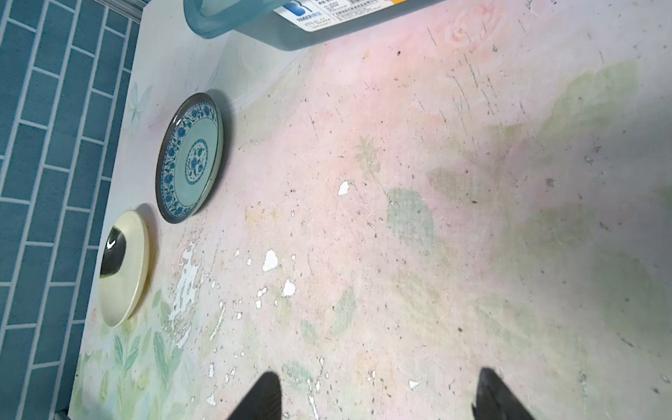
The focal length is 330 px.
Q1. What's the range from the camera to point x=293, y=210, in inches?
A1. 11.9 in

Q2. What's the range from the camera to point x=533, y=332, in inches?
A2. 6.5 in

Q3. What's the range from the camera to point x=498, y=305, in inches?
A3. 7.0 in

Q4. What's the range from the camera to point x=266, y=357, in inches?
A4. 11.7 in

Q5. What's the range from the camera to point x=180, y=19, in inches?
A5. 22.0 in

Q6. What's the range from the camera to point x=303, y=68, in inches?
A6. 12.8 in

